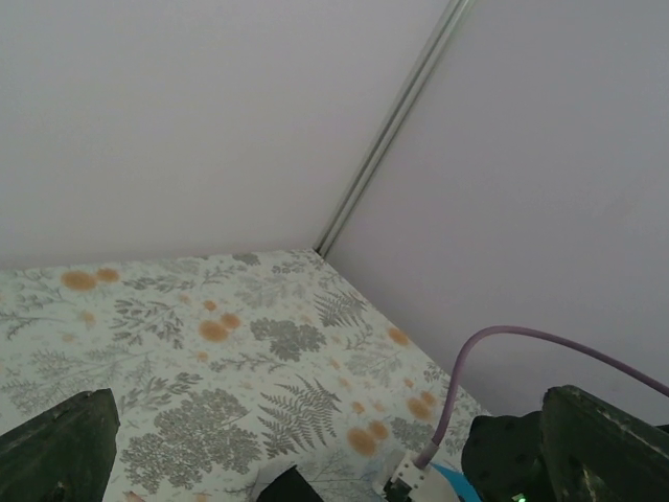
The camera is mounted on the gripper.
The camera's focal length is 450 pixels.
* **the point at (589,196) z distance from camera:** 71 cm.
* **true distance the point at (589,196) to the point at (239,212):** 56 cm.
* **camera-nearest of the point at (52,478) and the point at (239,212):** The point at (52,478).
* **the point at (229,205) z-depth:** 73 cm.
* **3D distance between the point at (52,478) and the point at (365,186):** 90 cm.
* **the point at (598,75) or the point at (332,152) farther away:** The point at (332,152).
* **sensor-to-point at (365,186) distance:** 95 cm.
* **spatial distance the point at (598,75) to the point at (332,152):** 44 cm.
